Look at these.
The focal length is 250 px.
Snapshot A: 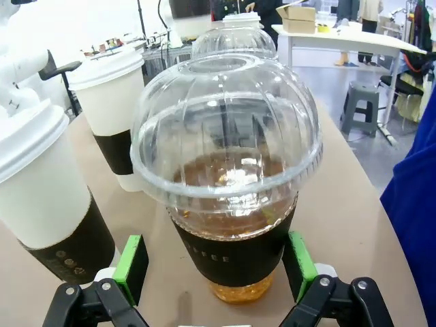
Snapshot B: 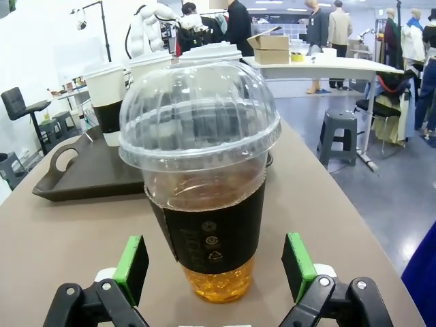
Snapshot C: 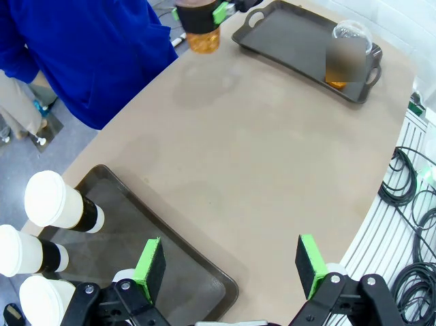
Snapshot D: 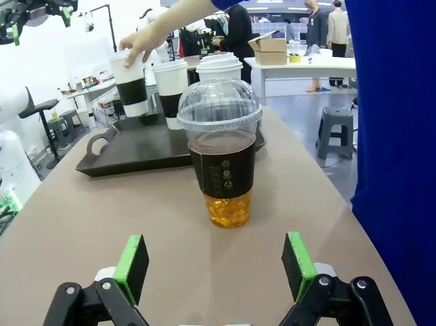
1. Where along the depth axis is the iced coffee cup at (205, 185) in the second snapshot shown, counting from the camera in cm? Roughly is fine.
11
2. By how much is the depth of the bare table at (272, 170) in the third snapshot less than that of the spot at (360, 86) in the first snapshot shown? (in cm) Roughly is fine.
132
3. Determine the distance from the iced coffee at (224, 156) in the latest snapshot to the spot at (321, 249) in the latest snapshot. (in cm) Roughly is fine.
16
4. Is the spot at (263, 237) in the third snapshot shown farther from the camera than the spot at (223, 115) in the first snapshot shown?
Yes.
